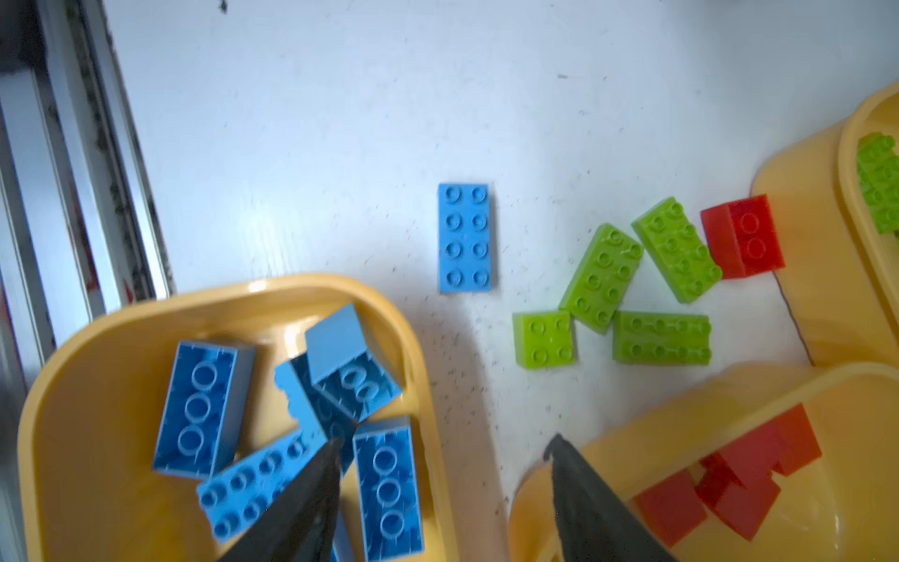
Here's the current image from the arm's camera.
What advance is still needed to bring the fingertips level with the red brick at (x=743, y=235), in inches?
5.4
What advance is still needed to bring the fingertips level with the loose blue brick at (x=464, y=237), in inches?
4.8
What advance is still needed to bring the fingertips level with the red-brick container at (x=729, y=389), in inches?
3.1
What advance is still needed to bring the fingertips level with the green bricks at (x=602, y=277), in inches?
4.9
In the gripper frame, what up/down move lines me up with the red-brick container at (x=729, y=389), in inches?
down by 2.2
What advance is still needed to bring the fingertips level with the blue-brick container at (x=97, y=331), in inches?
1.8
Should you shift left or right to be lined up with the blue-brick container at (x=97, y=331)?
left
